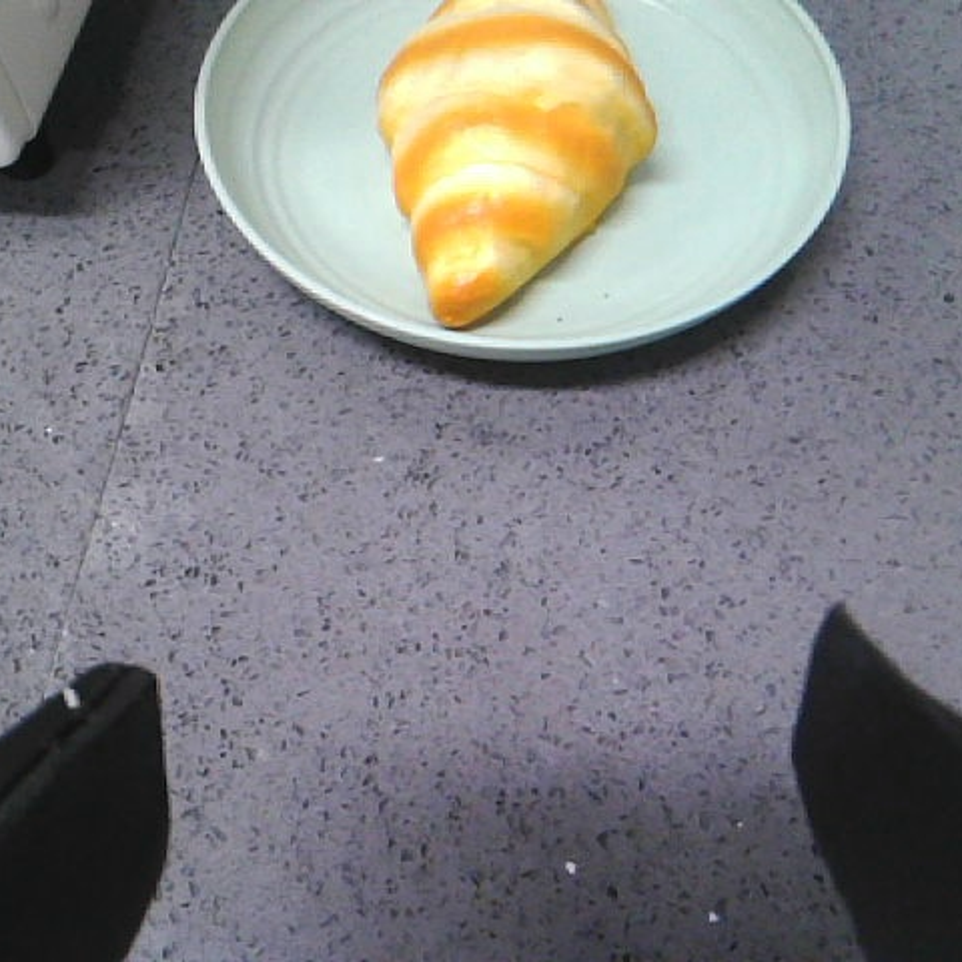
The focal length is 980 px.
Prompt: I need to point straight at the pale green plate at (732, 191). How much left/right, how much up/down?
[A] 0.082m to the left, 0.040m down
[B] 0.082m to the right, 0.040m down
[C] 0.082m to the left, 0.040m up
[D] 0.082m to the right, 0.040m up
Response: [D] 0.082m to the right, 0.040m up

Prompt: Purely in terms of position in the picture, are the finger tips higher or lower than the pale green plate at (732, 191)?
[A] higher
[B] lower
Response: [B] lower

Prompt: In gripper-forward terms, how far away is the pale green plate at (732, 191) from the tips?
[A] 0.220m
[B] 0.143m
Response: [A] 0.220m

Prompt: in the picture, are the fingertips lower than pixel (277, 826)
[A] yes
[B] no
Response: [B] no

